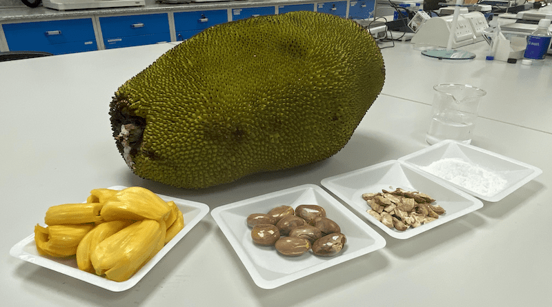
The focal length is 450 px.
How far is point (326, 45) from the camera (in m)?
0.511
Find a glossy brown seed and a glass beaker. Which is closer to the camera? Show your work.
Glossy brown seed: at (292, 245), depth ≈ 42.0 cm
Glass beaker: at (454, 112), depth ≈ 70.9 cm
Depths: 42.0 < 70.9
Answer: glossy brown seed
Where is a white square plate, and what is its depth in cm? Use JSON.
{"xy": [98, 281], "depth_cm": 36.6}
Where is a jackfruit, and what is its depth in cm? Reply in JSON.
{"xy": [248, 98], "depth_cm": 46.5}
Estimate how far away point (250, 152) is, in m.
0.483
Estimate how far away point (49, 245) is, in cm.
39.0
